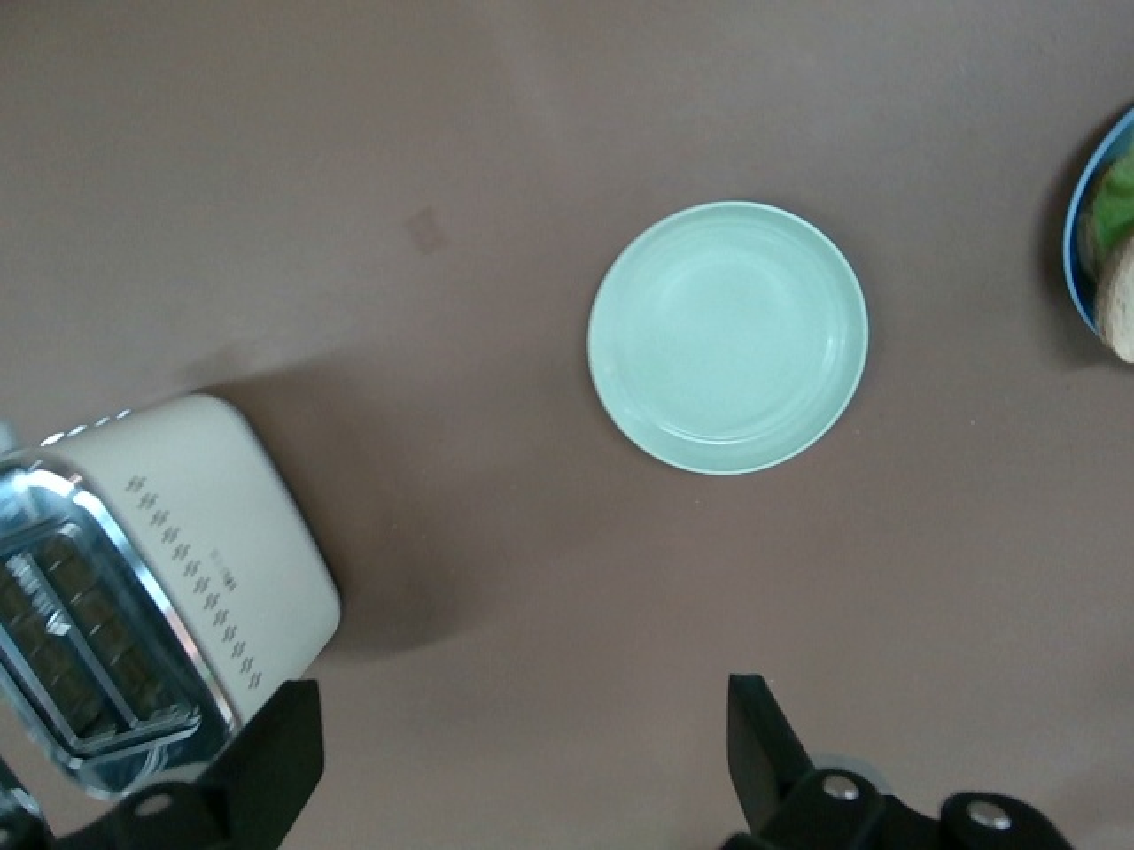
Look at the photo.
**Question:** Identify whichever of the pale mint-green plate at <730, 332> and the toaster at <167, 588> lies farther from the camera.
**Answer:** pale mint-green plate

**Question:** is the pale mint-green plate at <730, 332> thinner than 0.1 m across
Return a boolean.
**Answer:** False

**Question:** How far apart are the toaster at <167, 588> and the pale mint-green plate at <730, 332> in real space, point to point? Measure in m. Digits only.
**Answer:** 0.423

